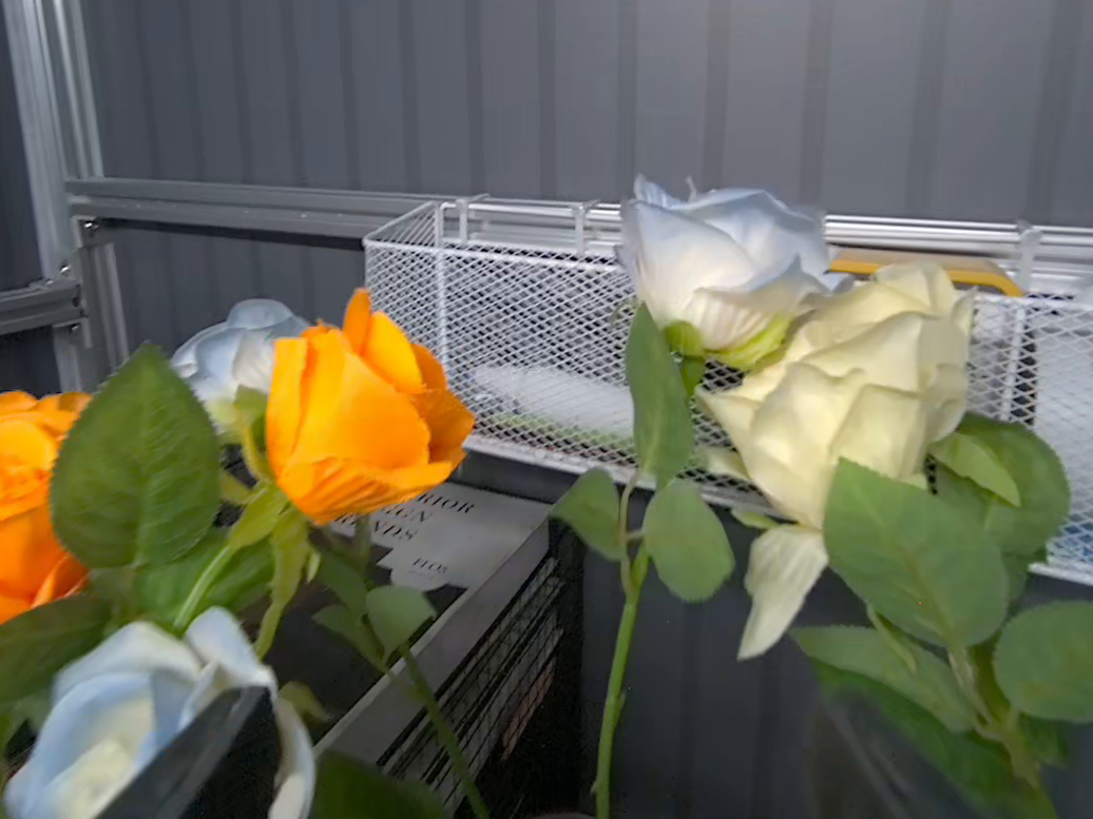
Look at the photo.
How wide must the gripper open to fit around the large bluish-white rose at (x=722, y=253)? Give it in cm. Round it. about 6 centimeters
